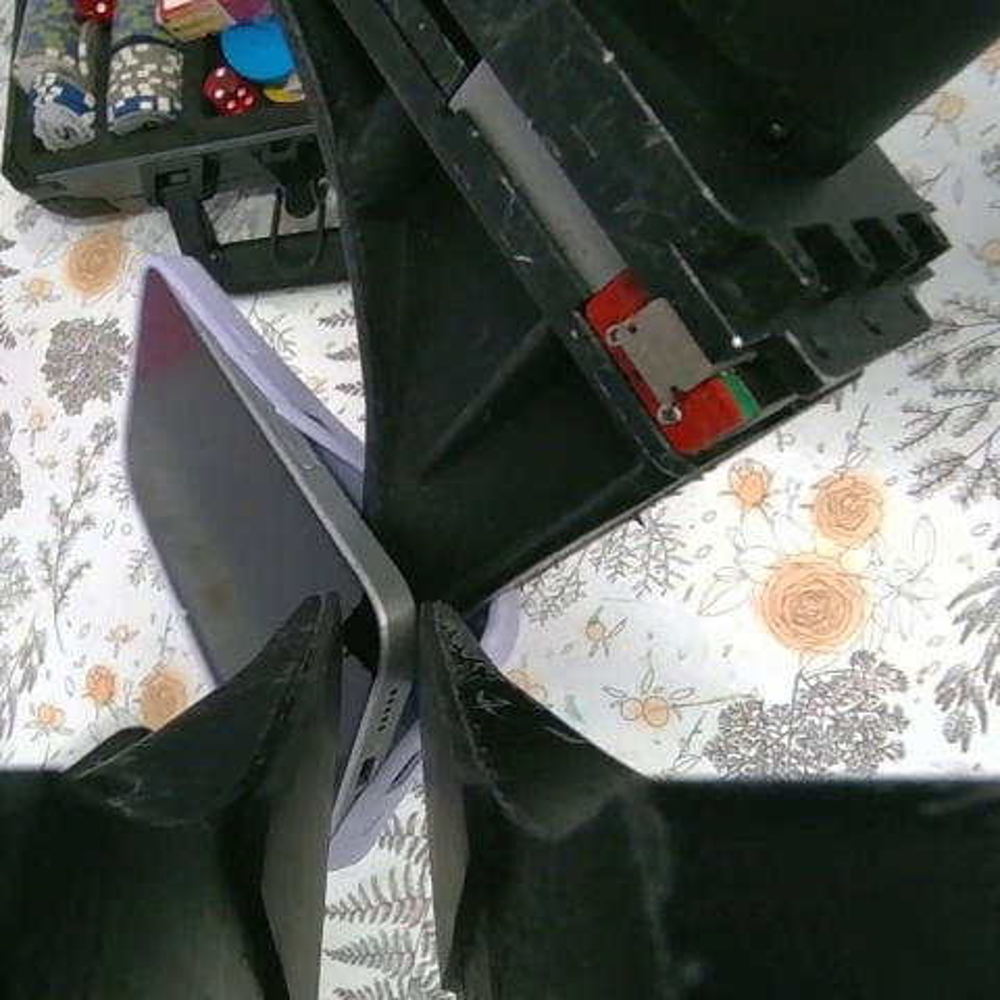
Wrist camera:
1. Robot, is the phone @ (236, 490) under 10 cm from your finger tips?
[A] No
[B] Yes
B
